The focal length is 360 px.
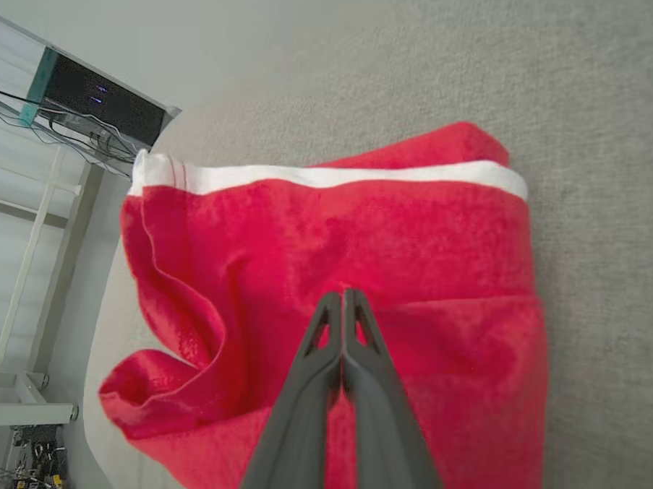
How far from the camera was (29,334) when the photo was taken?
1965mm

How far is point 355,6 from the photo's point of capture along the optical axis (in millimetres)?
273

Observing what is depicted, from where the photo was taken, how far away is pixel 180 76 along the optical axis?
2.736ft

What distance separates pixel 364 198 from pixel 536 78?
0.300 ft

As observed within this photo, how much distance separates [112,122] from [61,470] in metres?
1.464

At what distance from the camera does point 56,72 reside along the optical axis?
1.355m

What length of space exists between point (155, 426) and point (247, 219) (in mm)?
97

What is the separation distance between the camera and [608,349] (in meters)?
0.109

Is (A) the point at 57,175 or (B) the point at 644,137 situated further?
(A) the point at 57,175

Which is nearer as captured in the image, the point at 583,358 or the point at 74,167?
the point at 583,358

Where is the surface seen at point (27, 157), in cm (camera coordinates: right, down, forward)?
(-161.8, -47.4, 196.6)

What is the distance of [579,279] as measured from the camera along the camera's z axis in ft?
0.391

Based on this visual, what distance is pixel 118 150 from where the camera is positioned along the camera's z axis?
61.22 inches

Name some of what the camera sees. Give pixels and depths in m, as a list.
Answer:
- garment [382, 227]: 0.143 m

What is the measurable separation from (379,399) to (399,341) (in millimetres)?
51

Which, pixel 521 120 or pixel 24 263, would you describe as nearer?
pixel 521 120

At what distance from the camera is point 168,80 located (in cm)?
85.0

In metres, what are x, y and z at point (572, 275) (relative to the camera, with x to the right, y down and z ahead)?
(0.086, 0.011, 0.121)
